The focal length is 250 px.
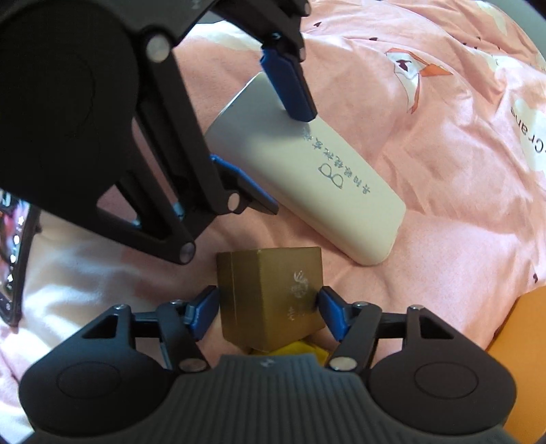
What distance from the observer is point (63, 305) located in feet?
0.32

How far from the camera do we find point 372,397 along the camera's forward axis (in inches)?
1.76

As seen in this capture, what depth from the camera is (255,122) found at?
139 millimetres

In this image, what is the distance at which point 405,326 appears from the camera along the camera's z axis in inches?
3.00

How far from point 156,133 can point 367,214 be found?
5.71 inches

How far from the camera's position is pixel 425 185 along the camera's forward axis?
0.20 metres

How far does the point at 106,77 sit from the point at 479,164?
0.30 meters

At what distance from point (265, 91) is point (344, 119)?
7.5cm

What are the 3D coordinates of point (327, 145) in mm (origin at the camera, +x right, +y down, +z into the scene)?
(38, -56, 157)

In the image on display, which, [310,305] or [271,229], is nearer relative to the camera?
[310,305]

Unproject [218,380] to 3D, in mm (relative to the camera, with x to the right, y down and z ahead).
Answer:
(-11, 33, 50)

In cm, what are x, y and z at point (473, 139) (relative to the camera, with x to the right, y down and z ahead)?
(22.6, -10.2, 20.3)

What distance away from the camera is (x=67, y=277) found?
4.06 inches

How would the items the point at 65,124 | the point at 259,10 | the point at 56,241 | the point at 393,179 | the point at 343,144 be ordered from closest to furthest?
the point at 65,124, the point at 259,10, the point at 56,241, the point at 343,144, the point at 393,179

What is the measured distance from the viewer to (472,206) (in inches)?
7.32

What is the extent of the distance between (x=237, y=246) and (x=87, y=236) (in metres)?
0.09

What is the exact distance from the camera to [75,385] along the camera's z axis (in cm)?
3.9

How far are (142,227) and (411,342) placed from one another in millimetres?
84

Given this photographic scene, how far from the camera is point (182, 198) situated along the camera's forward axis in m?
0.08

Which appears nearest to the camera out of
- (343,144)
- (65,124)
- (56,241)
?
(65,124)

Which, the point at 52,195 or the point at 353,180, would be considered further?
the point at 353,180

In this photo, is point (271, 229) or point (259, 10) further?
point (271, 229)

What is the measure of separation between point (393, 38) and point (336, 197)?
287 millimetres
